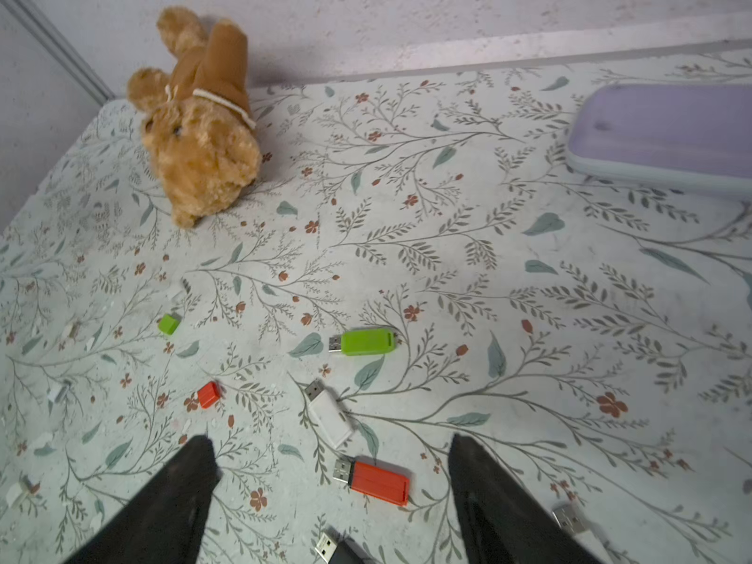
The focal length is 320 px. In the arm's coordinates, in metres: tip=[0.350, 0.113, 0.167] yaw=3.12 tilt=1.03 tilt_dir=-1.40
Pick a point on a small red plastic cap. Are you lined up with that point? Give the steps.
Small red plastic cap: pixel (208, 394)
Spot straight below the gripper: (398, 470)
Error right in the picture ~ -0.167 m
Error up in the picture ~ 0.056 m
Picture right, in the arm's axes = (cos(yaw), sin(yaw)) = (cos(3.12), sin(3.12)) = (-1.000, 0.022)
Picture up, in the arm's axes = (-sin(yaw), cos(yaw)) = (-0.022, -1.000)
Move = error right * picture right + error up * picture up = -0.167 * (-1.000, 0.022) + 0.056 * (-0.022, -1.000) = (0.166, -0.060) m
Target = tip + move = (0.350, 0.113) + (0.166, -0.060) = (0.516, 0.053) m
Distance to move = sqrt(0.166**2 + (-0.060)**2) = 0.177 m
Lined up (within 0.02 m)? 0.177 >= 0.02, so no
